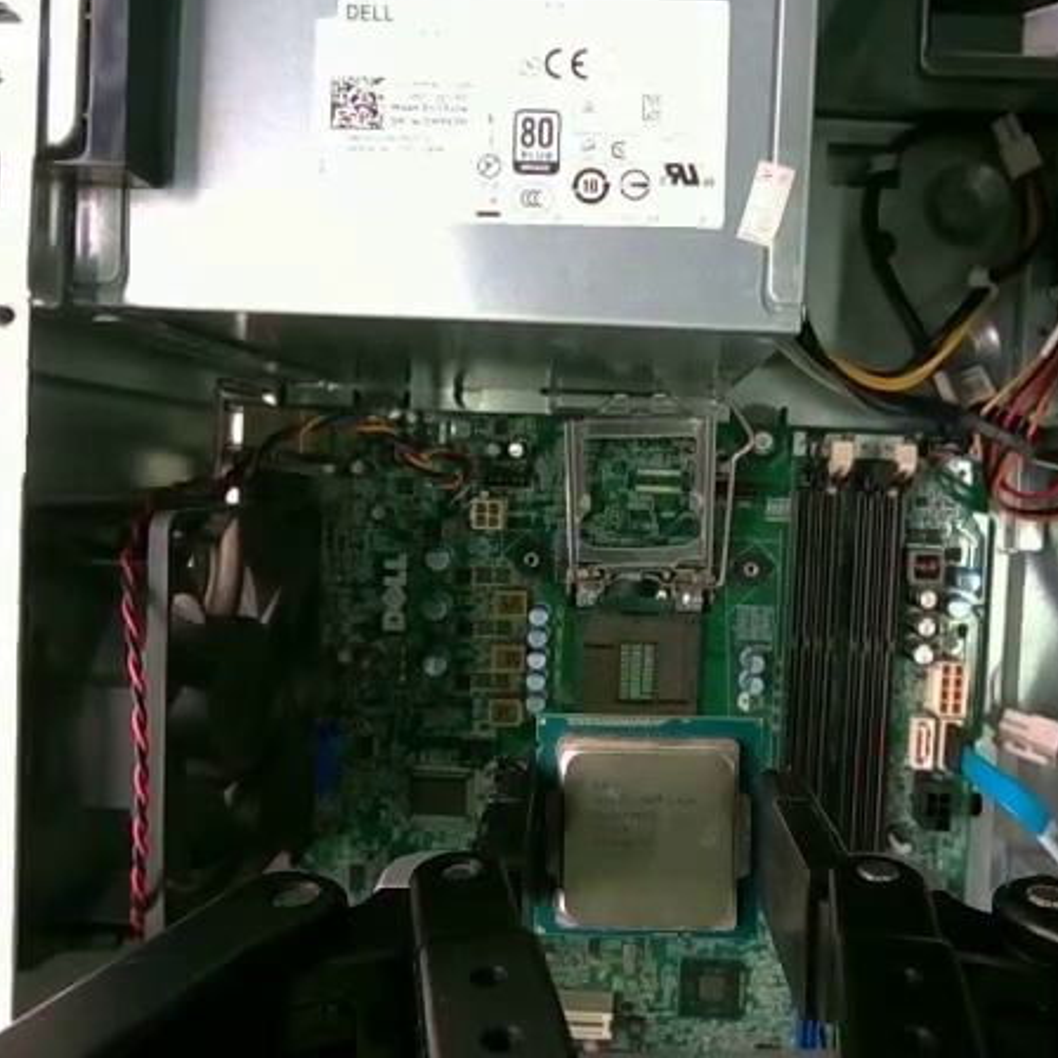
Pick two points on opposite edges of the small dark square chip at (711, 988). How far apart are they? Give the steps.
Physical span ≈ 2.1 cm
Edges: (681, 987), (742, 990)
Span in pixels = sqrt((742 - 681)^2 + (990 - 987)^2) = 61 px
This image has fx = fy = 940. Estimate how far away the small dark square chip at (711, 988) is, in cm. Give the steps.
Depth = focal length * physical span / span in pixels = 940 * 2.1 / 61 = 32.4 cm
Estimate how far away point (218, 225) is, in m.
0.176
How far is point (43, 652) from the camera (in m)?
0.173
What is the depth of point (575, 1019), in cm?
31.1
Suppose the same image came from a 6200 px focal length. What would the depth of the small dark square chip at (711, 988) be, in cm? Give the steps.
Depth = focal length * physical span / span in pixels = 6200 * 2.1 / 61 = 213.4 cm
